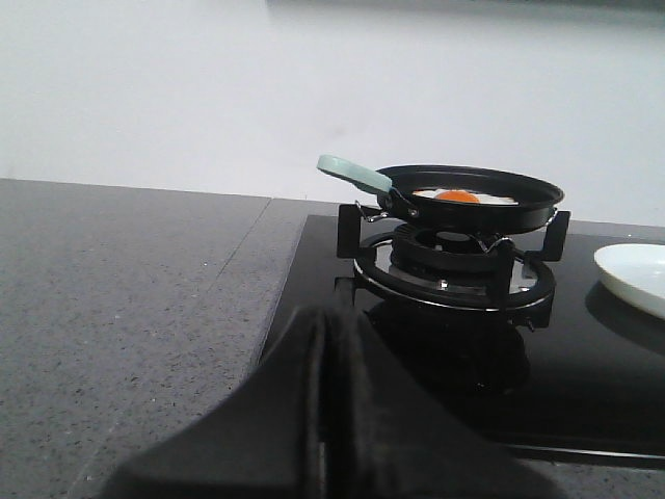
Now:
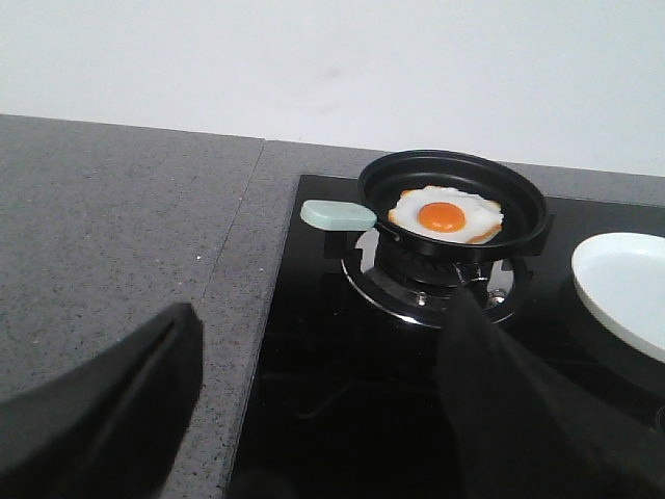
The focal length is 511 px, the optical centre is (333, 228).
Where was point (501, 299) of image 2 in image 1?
[526, 289]
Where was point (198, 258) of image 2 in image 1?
[205, 264]
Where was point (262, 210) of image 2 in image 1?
[270, 237]
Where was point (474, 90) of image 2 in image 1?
[471, 144]
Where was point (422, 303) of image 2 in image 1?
[444, 288]
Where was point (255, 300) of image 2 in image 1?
[264, 293]
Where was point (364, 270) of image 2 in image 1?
[379, 267]
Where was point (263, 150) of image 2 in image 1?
[270, 203]
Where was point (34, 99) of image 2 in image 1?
[50, 163]
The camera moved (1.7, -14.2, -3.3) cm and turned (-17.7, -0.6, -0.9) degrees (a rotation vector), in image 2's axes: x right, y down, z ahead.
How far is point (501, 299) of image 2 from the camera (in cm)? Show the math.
Same point in image 1: (526, 289)
Lens distortion: small
With the camera's turn undone = (526, 289) rotated by (17.7, 0.6, 0.9) degrees = (534, 133)
Shift in y = 133 − 299 = -166 px
Pixels from centre = 133 − 228 = -95 px
Depth = (focal length × move down − pixels from centre × move ahead) ÷ shift = (511 × (-14.2) − (-95) × (-3.3)) ÷ (-166) = (-7256.2 − 313.5) ÷ (-166) = -7569.7 ÷ (-166) = 45.6 cm
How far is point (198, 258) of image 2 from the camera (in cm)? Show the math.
Same point in image 1: (205, 264)
Lens distortion: small
With the camera's turn undone = (205, 264) rotated by (17.7, 0.6, 0.9) degrees = (208, 102)
Shift in y = 102 − 258 = -156 px
Pixels from centre = 102 − 228 = -126 px
Depth = (focal length × move down − pixels from centre × move ahead) ÷ shift = (511 × (-14.2) − (-126) × (-3.3)) ÷ (-156) = (-7256.2 − 415.8) ÷ (-156) = -7672 ÷ (-156) = 49.2 cm
